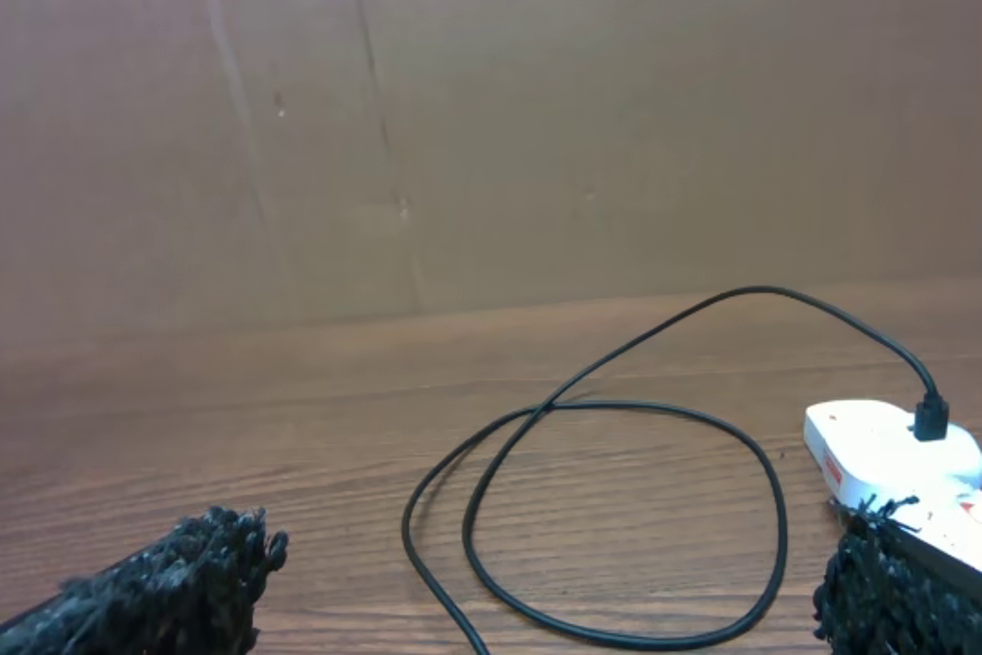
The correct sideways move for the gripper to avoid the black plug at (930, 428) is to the left.
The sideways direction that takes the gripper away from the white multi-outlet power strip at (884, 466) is left.
